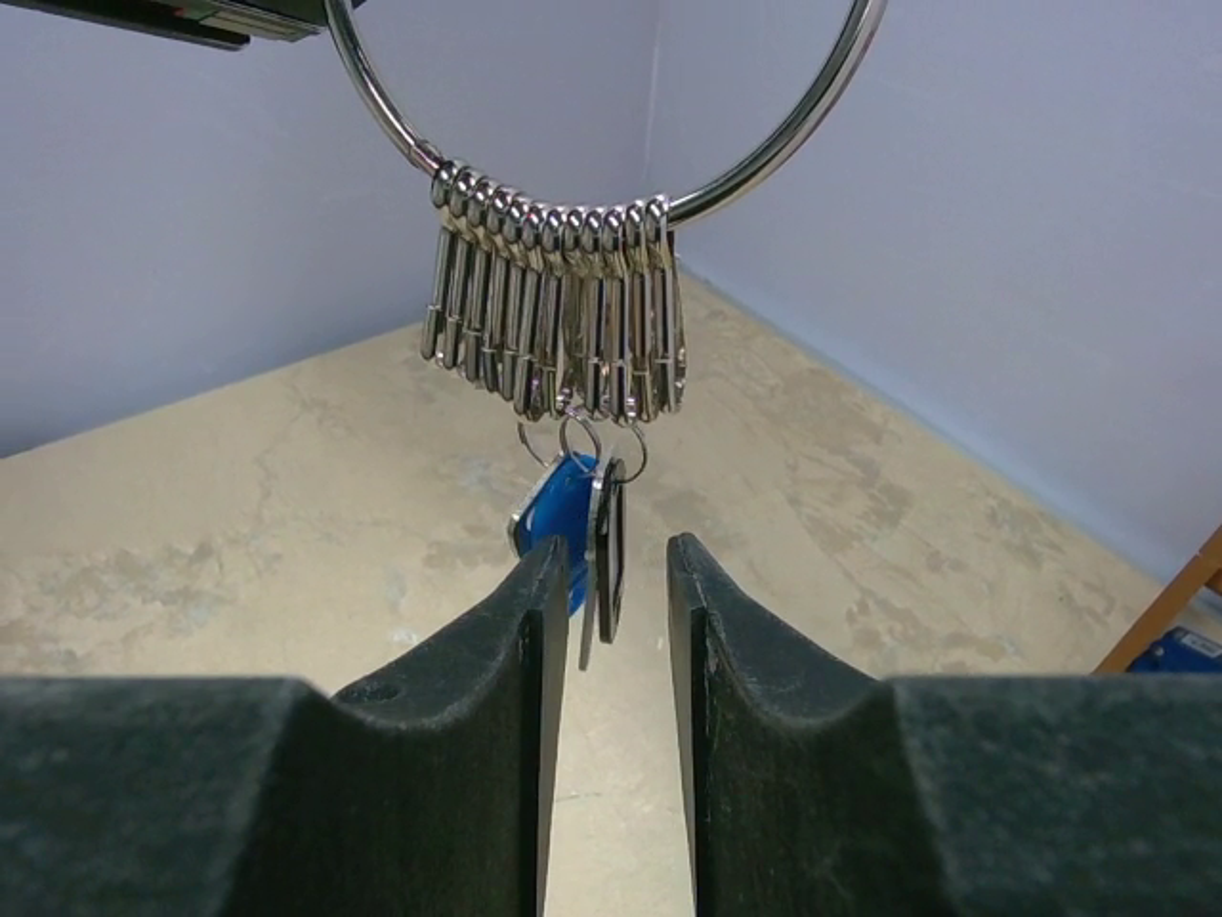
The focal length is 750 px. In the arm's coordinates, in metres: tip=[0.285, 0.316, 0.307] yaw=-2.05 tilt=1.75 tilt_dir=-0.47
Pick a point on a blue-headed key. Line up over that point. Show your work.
Blue-headed key: at (556, 518)
Where the gripper would land: (617, 548)
Offset right in the picture ~ -0.012 m
Offset up in the picture ~ 0.006 m
Picture right, in the arm's axes = (cos(yaw), sin(yaw)) = (cos(-2.05), sin(-2.05)) = (-0.461, -0.887)
Picture up, in the arm's axes = (-sin(yaw), cos(yaw)) = (0.887, -0.461)
Move = offset right * picture right + offset up * picture up = -0.012 * (-0.461, -0.887) + 0.006 * (0.887, -0.461) = (0.011, 0.008) m
Goal = tip + move = (0.285, 0.316) + (0.011, 0.008) = (0.296, 0.324) m
Distance to move = sqrt(0.011**2 + 0.008**2) = 0.014 m
Lined up already (within 0.02 m)? 0.014 < 0.02, so yes
